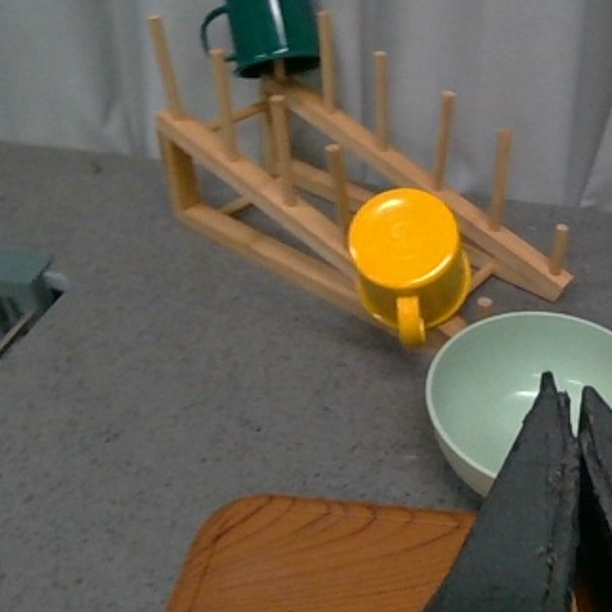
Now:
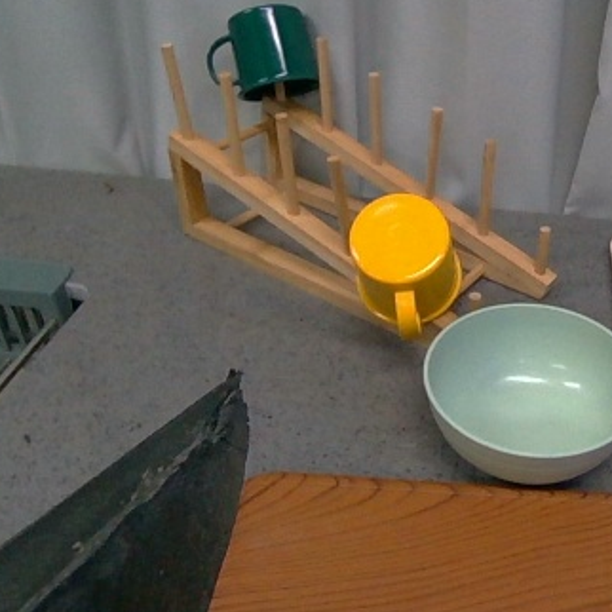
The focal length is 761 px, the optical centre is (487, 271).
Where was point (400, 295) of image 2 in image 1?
[402, 301]
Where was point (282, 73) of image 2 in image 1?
[281, 49]
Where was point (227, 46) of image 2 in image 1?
[222, 18]
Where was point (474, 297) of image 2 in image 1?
[483, 303]
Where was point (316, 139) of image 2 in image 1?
[317, 121]
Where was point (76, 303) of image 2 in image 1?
[56, 293]
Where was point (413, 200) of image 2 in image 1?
[419, 196]
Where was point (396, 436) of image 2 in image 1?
[395, 454]
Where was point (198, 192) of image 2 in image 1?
[189, 176]
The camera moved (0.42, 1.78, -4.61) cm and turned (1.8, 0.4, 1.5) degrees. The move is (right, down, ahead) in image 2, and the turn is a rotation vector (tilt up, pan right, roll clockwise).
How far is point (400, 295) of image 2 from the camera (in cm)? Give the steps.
In image 1: (402, 301)
Lens distortion: small
With the camera's turn undone = (402, 301) rotated by (-1.8, -0.4, -1.5) degrees = (398, 327)
Shift in y = 327 - 295 = 32 px
Pixels from centre = 327 - 271 = 56 px
Depth = (focal length * move down - pixels from centre * move ahead) / shift = (761 * 1.78 - 56 * (-4.61)) / 32 = (1354.58 - (-258.16)) / 32 = 1612.74 / 32 = 50.4 cm
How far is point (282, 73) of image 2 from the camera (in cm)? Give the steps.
In image 1: (281, 49)
Lens distortion: small
With the camera's turn undone = (281, 49) rotated by (-1.8, -0.4, -1.5) degrees = (272, 80)
Shift in x = 272 - 282 = -10 px
Pixels from centre = 272 - 487 = -215 px
Depth = (focal length * move right - pixels from centre * move ahead) / shift = (761 * 0.42 - (-215) * (-4.61)) / (-10) = (319.62 - 991.15) / (-10) = -671.53 / (-10) = 67.2 cm
